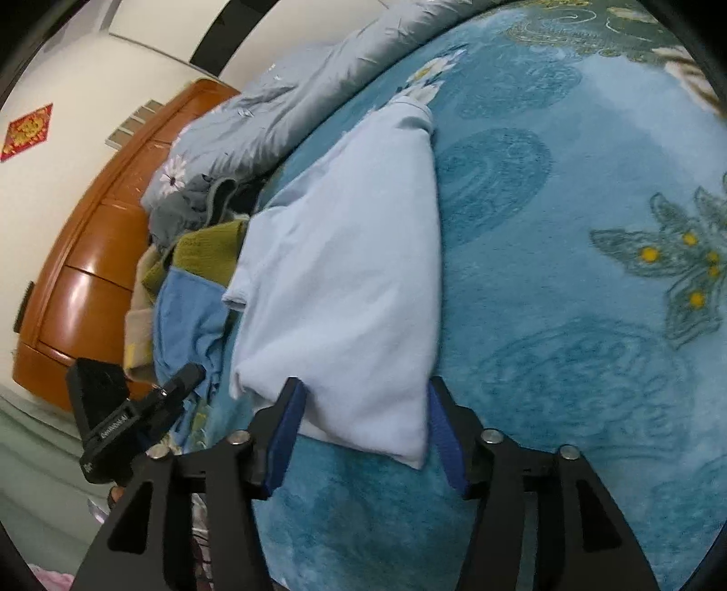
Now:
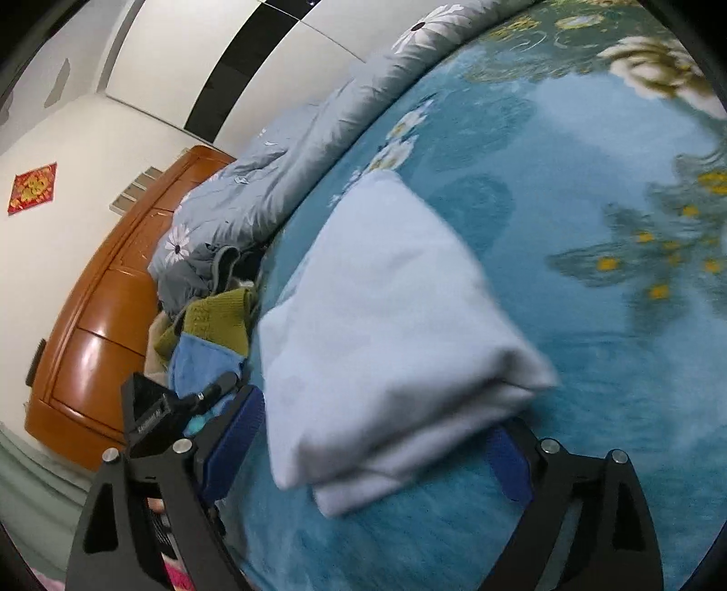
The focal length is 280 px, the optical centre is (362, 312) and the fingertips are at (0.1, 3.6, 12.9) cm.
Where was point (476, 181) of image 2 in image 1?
[511, 134]
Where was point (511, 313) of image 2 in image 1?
[544, 282]
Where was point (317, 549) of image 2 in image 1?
[302, 512]
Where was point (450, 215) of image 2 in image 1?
[479, 164]
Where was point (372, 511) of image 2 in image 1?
[360, 476]
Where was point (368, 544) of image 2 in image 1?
[355, 511]
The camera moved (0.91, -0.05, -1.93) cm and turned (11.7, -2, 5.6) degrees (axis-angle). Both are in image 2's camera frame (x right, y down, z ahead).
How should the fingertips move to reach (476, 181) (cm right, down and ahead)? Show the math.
Match in image 1: (511, 134)
Lens distortion: too large to triangulate
Estimated depth ≈ 17.1 cm
Right of the camera ≈ 8.1 cm
Down from the camera ≈ -9.3 cm
Offset = (right, down, depth) − fingertips = (8.1, -9.3, 17.1) − (0.1, 3.6, 12.9) = (8.0, -12.9, 4.2) cm
Between the fingers? no
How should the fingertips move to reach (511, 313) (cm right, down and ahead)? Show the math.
Match in image 1: (544, 282)
Lens distortion: too large to triangulate
Estimated depth ≈ 11.4 cm
Right of the camera ≈ 6.8 cm
Down from the camera ≈ 0.1 cm
Offset = (right, down, depth) − fingertips = (6.8, 0.1, 11.4) − (0.1, 3.6, 12.9) = (6.7, -3.5, -1.5) cm
Between the fingers? no
